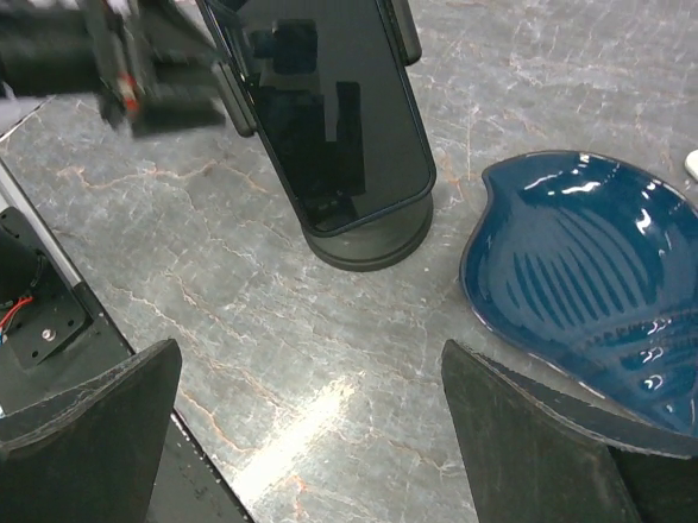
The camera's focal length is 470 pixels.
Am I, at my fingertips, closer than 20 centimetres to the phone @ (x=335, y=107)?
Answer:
Yes.
